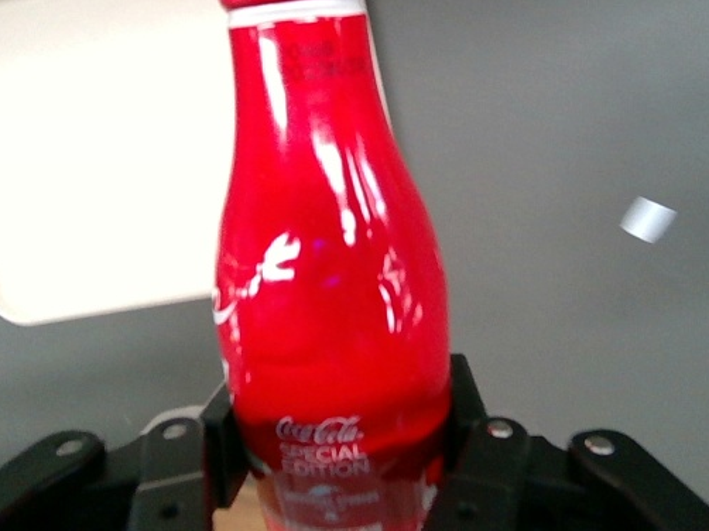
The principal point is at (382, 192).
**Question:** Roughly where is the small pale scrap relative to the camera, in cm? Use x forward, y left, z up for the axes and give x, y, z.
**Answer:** (40.8, -19.9, -2.0)

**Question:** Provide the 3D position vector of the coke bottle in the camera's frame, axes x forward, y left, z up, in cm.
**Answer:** (10.7, 1.1, -0.8)

